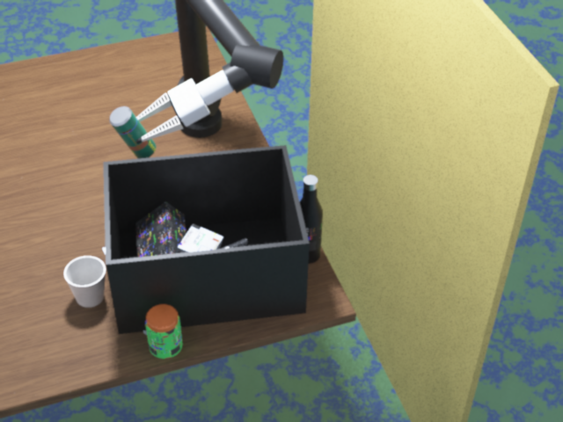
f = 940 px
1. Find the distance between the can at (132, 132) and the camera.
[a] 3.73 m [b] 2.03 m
[b] 2.03 m
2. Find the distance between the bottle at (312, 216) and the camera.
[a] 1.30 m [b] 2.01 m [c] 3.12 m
[b] 2.01 m
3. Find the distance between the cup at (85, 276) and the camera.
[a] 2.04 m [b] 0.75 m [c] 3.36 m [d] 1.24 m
[a] 2.04 m
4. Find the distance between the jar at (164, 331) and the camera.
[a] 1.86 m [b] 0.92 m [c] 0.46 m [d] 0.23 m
[a] 1.86 m
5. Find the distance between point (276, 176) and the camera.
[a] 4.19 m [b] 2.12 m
[b] 2.12 m
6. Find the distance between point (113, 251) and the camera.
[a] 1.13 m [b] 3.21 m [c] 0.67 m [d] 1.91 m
[d] 1.91 m
